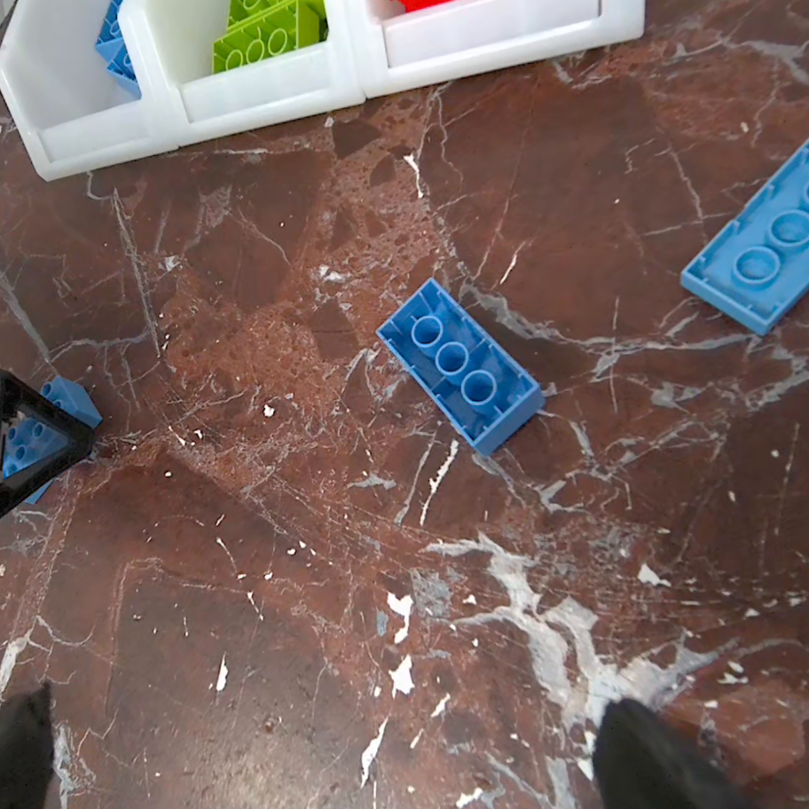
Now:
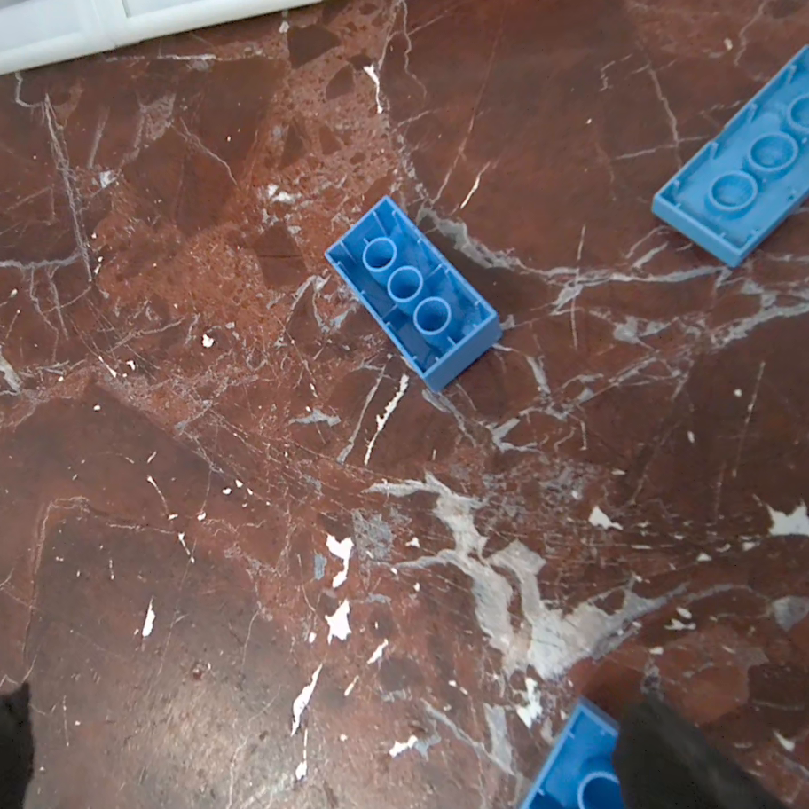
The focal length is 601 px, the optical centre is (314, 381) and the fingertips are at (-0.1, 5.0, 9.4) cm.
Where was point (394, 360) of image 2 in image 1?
[444, 426]
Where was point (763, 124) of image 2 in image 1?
[781, 203]
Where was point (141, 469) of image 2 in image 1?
[210, 532]
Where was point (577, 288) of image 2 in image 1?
[614, 357]
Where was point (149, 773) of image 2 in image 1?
out of view
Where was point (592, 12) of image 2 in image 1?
[614, 101]
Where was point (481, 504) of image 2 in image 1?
[533, 562]
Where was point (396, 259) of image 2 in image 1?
[442, 335]
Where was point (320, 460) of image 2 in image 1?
[378, 522]
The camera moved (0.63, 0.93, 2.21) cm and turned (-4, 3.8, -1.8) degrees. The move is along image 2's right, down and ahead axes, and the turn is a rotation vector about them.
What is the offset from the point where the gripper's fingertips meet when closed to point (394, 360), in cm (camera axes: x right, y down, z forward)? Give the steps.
Match in image 1: (444, 426)
Lens distortion: small, but non-square pixels can throw off triangulation
Estimated depth ~ 23.3 cm
Right of the camera = (x - centre x) * depth / focal length = (394 - 314) * 23.3 / 601 = 3.1 cm
Down from the camera = (y - centre y) * depth / focal length = (360 - 381) * 23.3 / 601 = -0.8 cm
Offset = (right, down, depth) - fingertips = (3.1, -0.8, 23.3) - (-0.1, 5.0, 9.4) = (3.2, -5.8, 13.9) cm
Would the fingertips close on that exact spot? no
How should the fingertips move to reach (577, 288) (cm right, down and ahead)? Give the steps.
Match in image 1: (614, 357)
Lens distortion: small, but non-square pixels can throw off triangulation
Estimated depth ~ 21.4 cm
Right of the camera ~ 9.4 cm
Down from the camera ~ -3.1 cm
Offset = (right, down, depth) - fingertips = (9.4, -3.1, 21.4) - (-0.1, 5.0, 9.4) = (9.5, -8.1, 12.0) cm
Would the fingertips close on that exact spot? no
